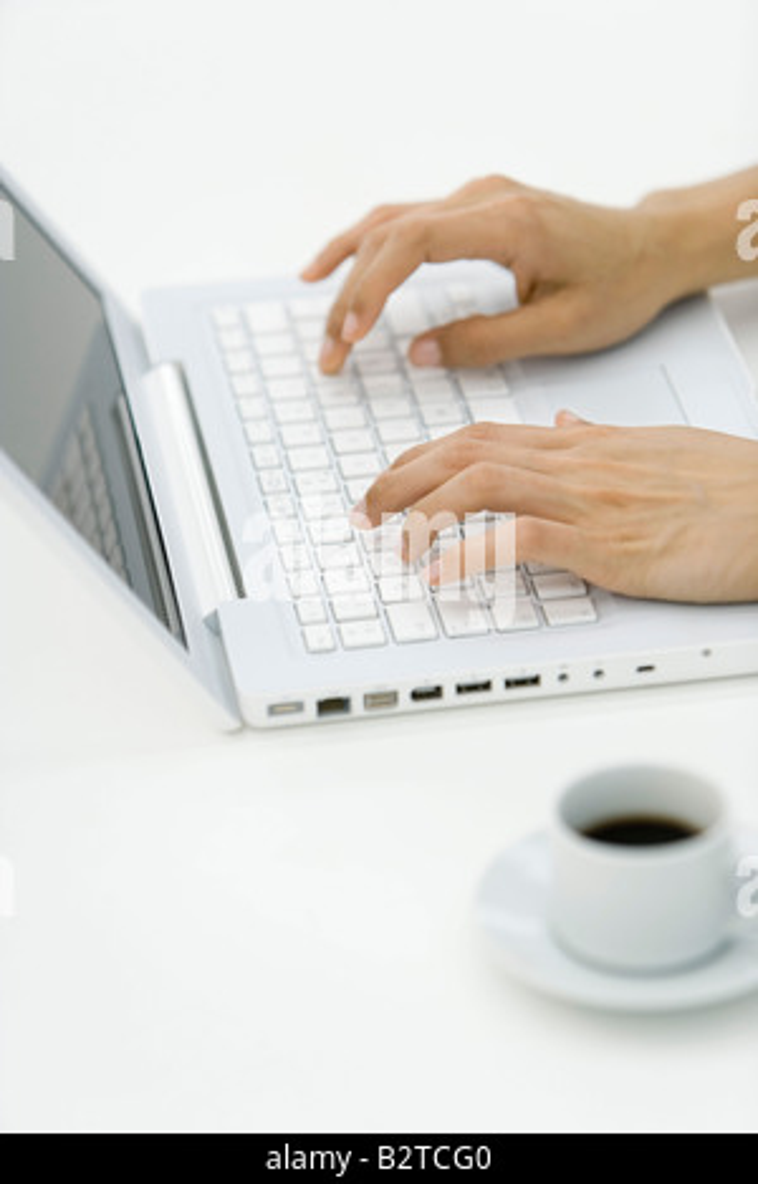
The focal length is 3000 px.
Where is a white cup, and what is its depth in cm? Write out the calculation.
Location: (643, 877)
Endpoints: (640, 766), (648, 973)
Size in the image = sqrt((648 - 640)^2 + (973 - 766)^2) = 207 px
Actual size: about 8.0 cm
Depth = focal length * actual size / size in the image = 3000 * 8.0 / 207 = 115.9 cm
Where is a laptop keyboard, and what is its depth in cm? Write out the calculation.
Location: (349, 458)
Endpoints: (274, 301), (461, 634)
Size in the image = sqrt((461 - 274)^2 + (634 - 301)^2) = 382 px
Actual size: about 19.2 cm
Depth = focal length * actual size / size in the image = 3000 * 19.2 / 382 = 150.8 cm
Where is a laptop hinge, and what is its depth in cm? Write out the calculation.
Location: (190, 488)
Endpoints: (157, 367), (213, 619)
Size in the image = sqrt((213 - 157)^2 + (619 - 367)^2) = 258 px
Actual size: about 12.9 cm
Depth = focal length * actual size / size in the image = 3000 * 12.9 / 258 = 150.0 cm
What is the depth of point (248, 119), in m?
1.88
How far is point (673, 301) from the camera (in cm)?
161.6
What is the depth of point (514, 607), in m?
1.37
